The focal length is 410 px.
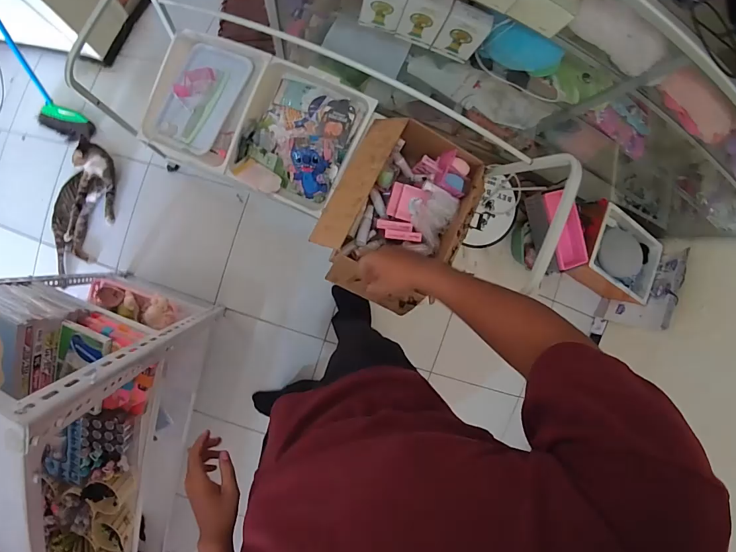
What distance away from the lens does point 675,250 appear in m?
1.180

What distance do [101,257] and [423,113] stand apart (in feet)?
3.948

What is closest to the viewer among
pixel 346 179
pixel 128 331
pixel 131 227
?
pixel 128 331

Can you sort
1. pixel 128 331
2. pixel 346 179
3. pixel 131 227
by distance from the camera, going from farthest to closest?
pixel 131 227 → pixel 346 179 → pixel 128 331

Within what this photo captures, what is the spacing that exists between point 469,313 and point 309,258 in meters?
1.048

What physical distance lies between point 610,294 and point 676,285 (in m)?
0.378

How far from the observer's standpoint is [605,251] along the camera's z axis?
1.241 meters

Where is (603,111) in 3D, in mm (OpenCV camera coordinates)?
(570, -399, 804)

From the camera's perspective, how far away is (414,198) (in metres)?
0.868

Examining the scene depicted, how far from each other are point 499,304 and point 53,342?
2.327 ft

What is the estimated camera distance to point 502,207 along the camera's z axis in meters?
1.322

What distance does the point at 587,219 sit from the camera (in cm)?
123.5

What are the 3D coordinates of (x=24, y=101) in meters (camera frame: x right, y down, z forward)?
(-1.427, -0.770, 1.141)

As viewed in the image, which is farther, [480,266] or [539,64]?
[480,266]

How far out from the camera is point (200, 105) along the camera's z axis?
0.883m

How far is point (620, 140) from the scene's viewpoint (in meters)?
0.853

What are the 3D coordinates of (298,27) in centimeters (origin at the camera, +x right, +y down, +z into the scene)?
(-16.7, -63.4, 88.9)

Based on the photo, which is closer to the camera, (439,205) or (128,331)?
(128,331)

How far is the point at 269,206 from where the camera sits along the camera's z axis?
4.546 ft

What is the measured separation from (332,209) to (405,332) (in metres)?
0.685

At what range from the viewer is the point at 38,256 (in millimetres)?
1184

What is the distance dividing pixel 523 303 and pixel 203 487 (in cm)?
47.6

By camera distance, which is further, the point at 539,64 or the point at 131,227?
the point at 131,227
